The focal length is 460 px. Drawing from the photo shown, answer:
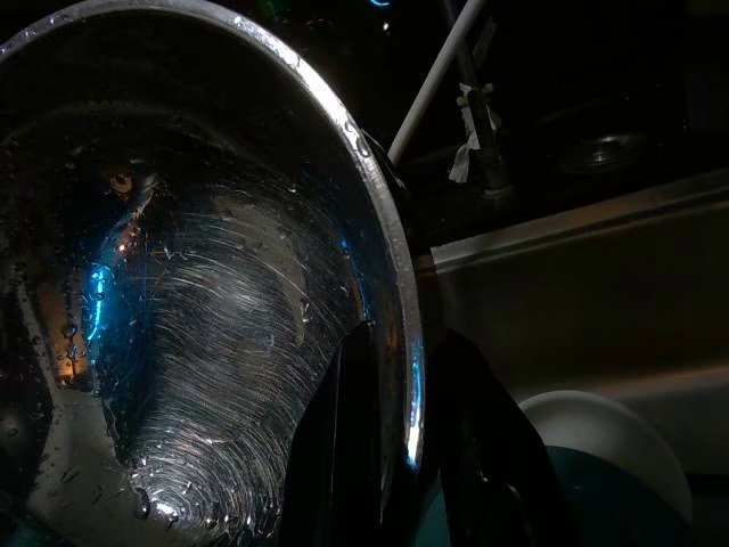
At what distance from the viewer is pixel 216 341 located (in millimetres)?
140

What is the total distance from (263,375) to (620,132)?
466 millimetres

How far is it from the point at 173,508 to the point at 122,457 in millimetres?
27

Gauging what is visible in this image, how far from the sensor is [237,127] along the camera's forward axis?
0.115m

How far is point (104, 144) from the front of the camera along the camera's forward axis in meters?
0.135

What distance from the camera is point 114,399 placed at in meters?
0.153

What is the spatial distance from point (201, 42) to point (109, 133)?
0.061 m

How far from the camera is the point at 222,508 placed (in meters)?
0.131

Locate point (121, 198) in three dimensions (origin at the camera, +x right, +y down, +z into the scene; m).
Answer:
(-0.077, -0.022, 0.145)

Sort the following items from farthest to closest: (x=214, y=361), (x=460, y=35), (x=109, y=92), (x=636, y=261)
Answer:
(x=636, y=261) → (x=460, y=35) → (x=214, y=361) → (x=109, y=92)

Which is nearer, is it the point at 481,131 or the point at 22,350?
the point at 22,350

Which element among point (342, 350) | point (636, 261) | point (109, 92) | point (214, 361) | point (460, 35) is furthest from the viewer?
point (636, 261)

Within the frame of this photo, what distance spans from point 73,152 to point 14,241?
3.8 cm

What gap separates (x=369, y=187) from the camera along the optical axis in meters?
0.074

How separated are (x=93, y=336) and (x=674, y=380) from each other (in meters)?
0.472

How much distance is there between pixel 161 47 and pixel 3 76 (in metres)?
0.046

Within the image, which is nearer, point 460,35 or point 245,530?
point 245,530

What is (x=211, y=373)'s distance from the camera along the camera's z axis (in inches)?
5.55

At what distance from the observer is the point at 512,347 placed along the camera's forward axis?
1.519ft

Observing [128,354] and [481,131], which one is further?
[481,131]

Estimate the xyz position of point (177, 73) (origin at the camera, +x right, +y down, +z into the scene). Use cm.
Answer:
(-4.3, -4.4, 10.5)

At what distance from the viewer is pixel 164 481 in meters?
0.144

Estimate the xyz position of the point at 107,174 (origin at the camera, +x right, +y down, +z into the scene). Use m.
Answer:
(-0.079, -0.028, 0.141)
